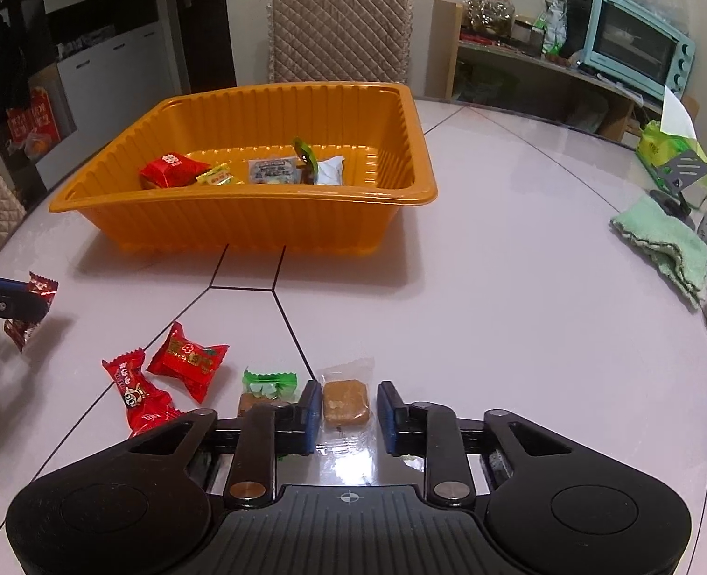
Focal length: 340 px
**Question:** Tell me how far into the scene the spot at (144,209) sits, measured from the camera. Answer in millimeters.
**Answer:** Roughly 202 mm

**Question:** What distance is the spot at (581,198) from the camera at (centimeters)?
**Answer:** Roughly 31 cm

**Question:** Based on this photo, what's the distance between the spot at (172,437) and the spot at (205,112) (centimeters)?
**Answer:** Roughly 36 cm

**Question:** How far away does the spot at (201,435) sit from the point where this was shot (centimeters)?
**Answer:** Roughly 7 cm

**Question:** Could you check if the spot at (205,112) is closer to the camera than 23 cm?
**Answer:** No

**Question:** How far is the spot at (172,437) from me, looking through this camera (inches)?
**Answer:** Roughly 3 in

